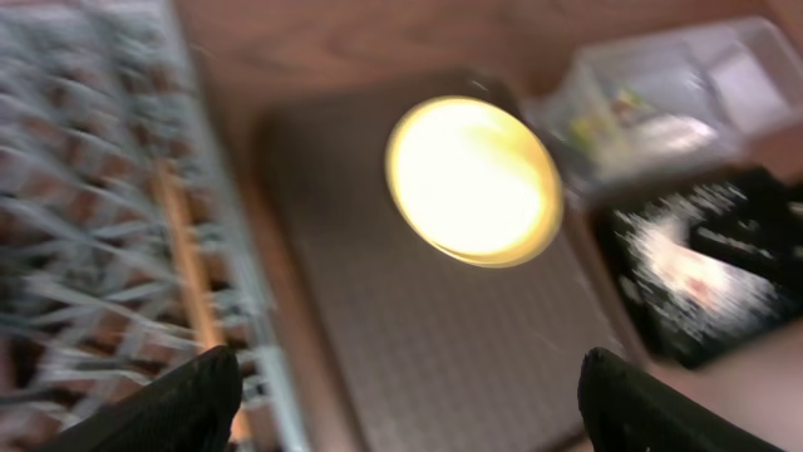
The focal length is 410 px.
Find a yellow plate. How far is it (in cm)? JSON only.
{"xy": [469, 167], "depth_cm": 44.3}
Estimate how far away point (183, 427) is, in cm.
8.0
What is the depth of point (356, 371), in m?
0.352
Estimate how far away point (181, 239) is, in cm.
33.6
